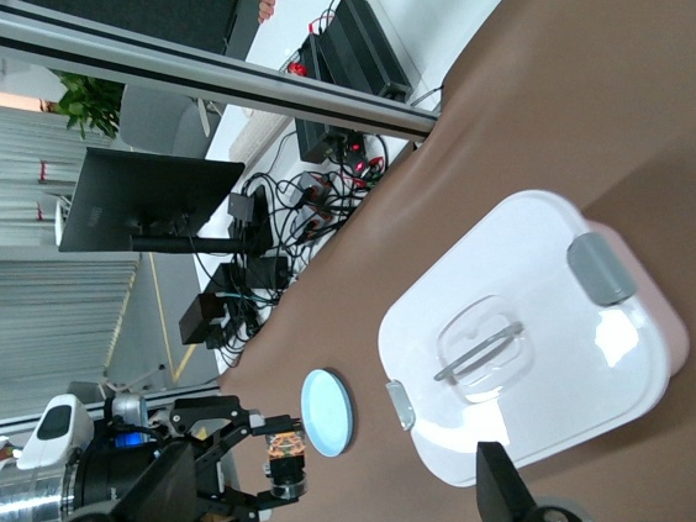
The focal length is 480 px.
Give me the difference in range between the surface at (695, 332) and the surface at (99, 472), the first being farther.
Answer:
~8.5 centimetres
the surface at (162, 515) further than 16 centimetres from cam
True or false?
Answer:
False
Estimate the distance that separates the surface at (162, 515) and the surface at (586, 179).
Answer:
~58.4 centimetres
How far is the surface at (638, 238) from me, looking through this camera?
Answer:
~52.1 centimetres
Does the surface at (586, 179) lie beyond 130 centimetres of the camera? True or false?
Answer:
False
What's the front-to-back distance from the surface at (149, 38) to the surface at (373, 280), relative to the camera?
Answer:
~39.0 centimetres
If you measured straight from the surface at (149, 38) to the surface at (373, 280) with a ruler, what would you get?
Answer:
~53.8 centimetres
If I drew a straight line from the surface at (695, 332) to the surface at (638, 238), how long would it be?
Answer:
~11.5 centimetres
